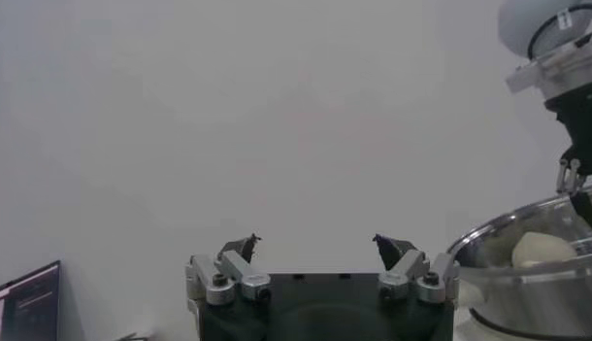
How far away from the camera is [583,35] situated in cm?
33.0

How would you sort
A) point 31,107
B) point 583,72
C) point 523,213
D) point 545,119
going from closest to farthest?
1. point 583,72
2. point 523,213
3. point 545,119
4. point 31,107

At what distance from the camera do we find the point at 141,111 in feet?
2.42

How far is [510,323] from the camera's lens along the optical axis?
33.4 cm

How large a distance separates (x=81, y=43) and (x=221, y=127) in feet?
1.35

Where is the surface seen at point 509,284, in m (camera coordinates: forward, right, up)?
(0.322, 0.218, -0.116)

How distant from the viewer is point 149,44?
0.74 metres

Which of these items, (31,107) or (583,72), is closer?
(583,72)

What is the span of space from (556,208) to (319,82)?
1.583ft

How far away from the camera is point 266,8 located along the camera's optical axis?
720 mm

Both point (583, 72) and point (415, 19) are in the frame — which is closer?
point (583, 72)

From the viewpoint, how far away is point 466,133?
2.193ft

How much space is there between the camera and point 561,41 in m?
0.34

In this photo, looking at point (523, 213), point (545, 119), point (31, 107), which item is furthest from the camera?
point (31, 107)

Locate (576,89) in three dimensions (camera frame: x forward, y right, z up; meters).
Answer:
(0.368, 0.332, 0.095)

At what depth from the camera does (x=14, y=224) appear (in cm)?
76.8

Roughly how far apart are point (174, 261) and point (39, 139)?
0.45 metres

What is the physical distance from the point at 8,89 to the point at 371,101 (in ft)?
2.87

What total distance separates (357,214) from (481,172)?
0.27 metres

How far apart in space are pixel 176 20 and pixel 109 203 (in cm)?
45.1

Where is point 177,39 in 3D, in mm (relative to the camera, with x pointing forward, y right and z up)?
(734, -274, 302)

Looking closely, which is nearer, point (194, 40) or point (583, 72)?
point (583, 72)

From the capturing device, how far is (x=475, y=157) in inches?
26.15
